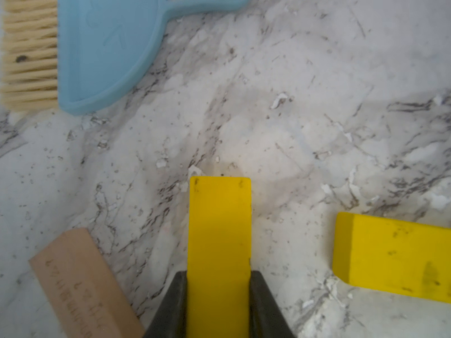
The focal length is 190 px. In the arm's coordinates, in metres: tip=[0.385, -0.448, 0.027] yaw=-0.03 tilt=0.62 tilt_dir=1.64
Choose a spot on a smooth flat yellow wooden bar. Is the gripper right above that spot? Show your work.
Smooth flat yellow wooden bar: pixel (219, 225)
Going straight down, the gripper lands at: (214, 279)
Offset right in the image ≈ 0.003 m
Offset up in the image ≈ 0.026 m
Image right, in the arm's axes = (cos(yaw), sin(yaw)) = (cos(-0.03), sin(-0.03)) = (1.000, -0.030)
Image up, in the arm's axes = (-sin(yaw), cos(yaw)) = (0.030, 1.000)
Move = offset right · image right + offset up · image up = 0.003 · (1.000, -0.030) + 0.026 · (0.030, 1.000) = (0.004, 0.026) m
Target = tip + move = (0.385, -0.448) + (0.004, 0.026) = (0.389, -0.422) m
Length of the move = √(0.004² + 0.026²) = 0.026 m
Lined up (within 0.02 m)? 0.026 ≥ 0.02, so no
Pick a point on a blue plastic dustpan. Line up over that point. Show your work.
Blue plastic dustpan: pixel (110, 53)
Going straight down, the gripper lands at: (214, 279)
Offset right in the image ≈ -0.063 m
Offset up in the image ≈ 0.120 m
Image right, in the arm's axes = (cos(yaw), sin(yaw)) = (cos(-0.03), sin(-0.03)) = (1.000, -0.030)
Image up, in the arm's axes = (-sin(yaw), cos(yaw)) = (0.030, 1.000)
Move = offset right · image right + offset up · image up = -0.063 · (1.000, -0.030) + 0.120 · (0.030, 1.000) = (-0.059, 0.122) m
Target = tip + move = (0.385, -0.448) + (-0.059, 0.122) = (0.326, -0.326) m
Length of the move = √((-0.059)² + 0.122²) = 0.136 m
Lined up before moving (within 0.02 m)? 0.136 ≥ 0.02, so no
